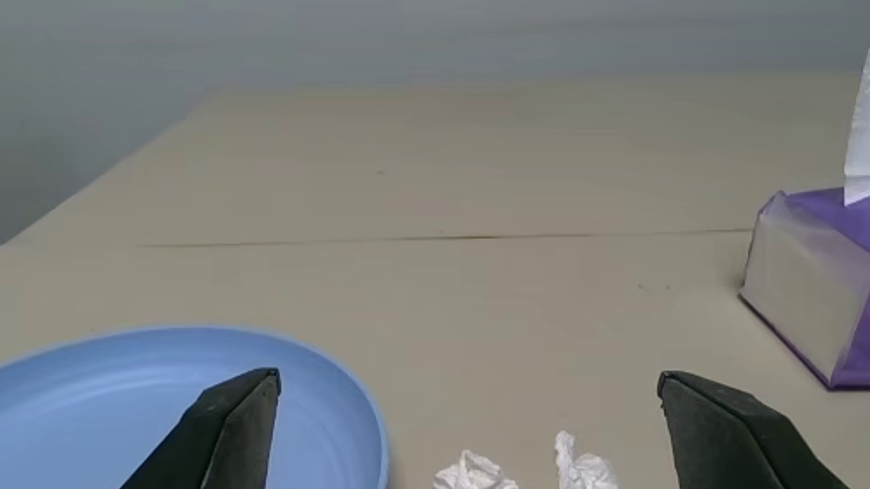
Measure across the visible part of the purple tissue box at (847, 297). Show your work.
True span ≈ 7.7 cm
Opposite edges: (847, 206), (847, 386)
Apparent span = 386 − 206 = 180 px
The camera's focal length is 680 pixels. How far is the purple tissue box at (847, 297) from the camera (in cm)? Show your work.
Depth = focal length × true span ÷ apparent span = 680 × 7.7 ÷ 180 = 29.1 cm
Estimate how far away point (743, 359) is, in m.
0.31
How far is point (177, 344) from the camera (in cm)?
30.6
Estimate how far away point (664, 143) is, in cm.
64.3
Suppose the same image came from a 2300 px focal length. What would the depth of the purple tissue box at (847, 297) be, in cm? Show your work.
Depth = focal length × true span ÷ apparent span = 2300 × 7.7 ÷ 180 = 98.4 cm
